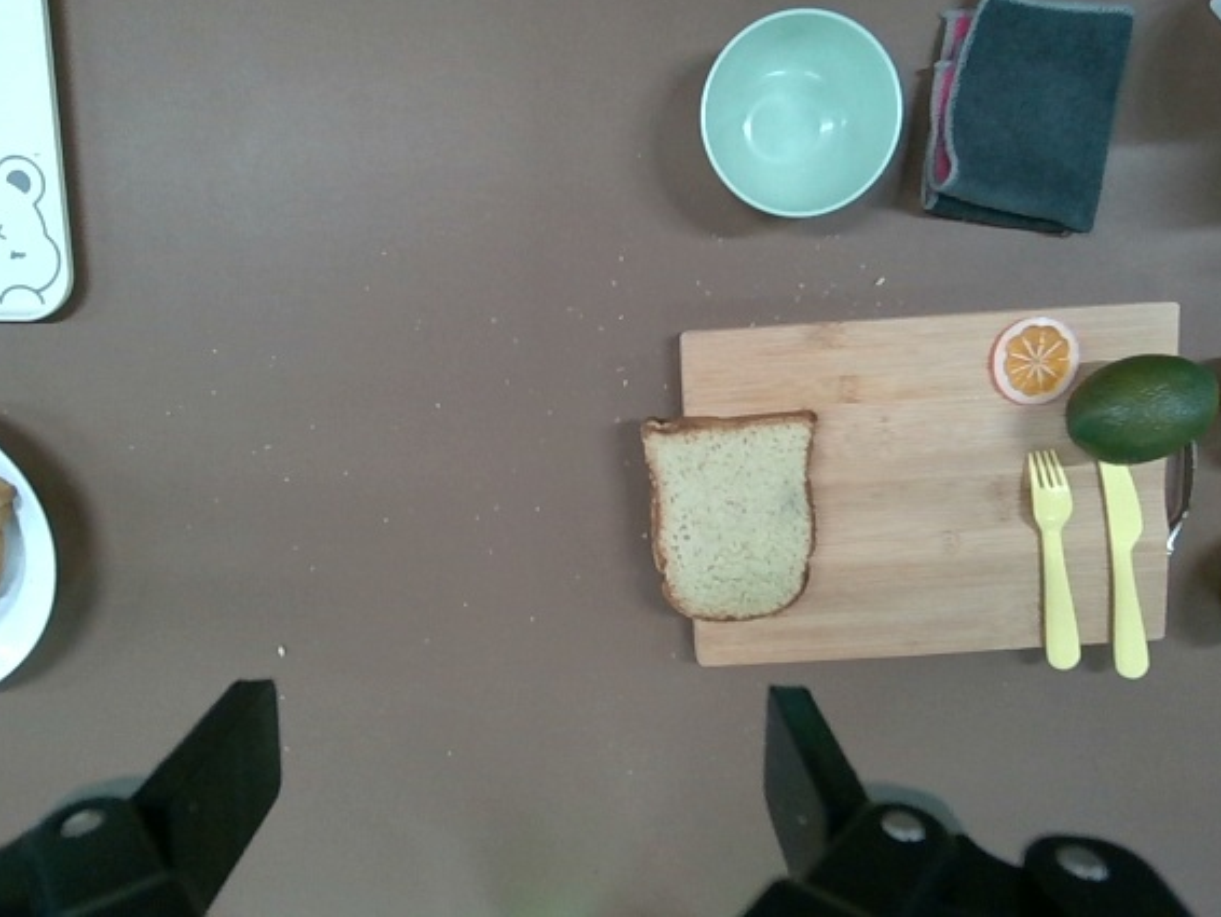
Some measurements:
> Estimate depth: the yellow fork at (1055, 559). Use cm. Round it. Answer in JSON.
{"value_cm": 57}
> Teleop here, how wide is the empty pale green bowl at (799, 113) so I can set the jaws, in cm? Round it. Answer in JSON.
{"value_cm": 12}
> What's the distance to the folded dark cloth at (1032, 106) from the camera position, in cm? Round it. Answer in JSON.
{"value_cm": 52}
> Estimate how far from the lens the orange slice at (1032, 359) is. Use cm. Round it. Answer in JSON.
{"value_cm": 55}
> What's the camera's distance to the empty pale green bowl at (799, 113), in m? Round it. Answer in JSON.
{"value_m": 0.53}
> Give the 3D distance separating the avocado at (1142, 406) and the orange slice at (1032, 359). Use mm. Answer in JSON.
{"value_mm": 71}
